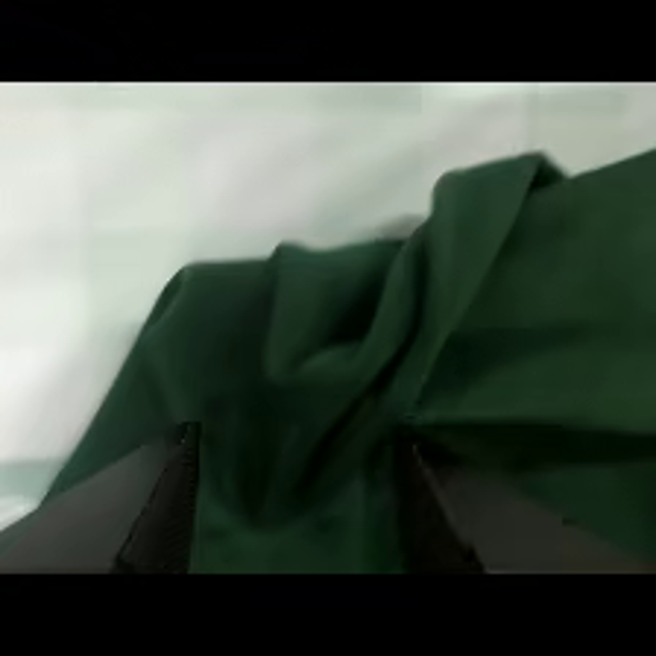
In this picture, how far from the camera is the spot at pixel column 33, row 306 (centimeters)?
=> About 23.3 cm.
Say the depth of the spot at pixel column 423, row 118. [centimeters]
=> About 24.9 cm.
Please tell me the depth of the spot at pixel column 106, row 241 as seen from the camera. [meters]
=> About 0.234 m.
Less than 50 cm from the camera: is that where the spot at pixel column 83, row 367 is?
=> Yes.
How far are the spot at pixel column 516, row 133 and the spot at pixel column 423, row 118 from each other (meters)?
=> About 0.037 m.
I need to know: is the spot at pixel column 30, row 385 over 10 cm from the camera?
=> Yes.
